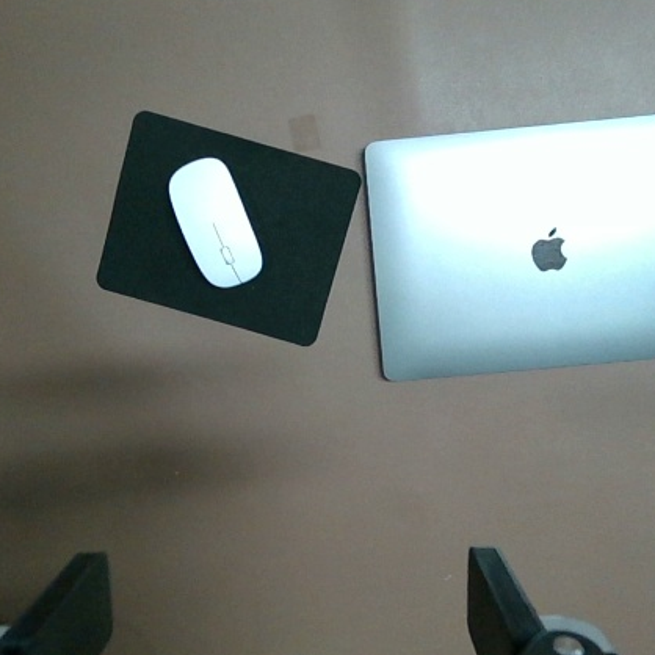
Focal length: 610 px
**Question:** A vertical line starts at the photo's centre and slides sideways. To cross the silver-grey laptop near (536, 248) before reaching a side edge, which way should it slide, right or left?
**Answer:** right

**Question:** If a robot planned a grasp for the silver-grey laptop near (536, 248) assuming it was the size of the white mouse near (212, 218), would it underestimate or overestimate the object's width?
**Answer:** underestimate

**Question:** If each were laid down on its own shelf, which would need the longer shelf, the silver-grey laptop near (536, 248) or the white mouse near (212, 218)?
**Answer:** the silver-grey laptop

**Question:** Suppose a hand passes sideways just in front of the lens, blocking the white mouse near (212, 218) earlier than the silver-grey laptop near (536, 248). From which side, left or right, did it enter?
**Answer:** left

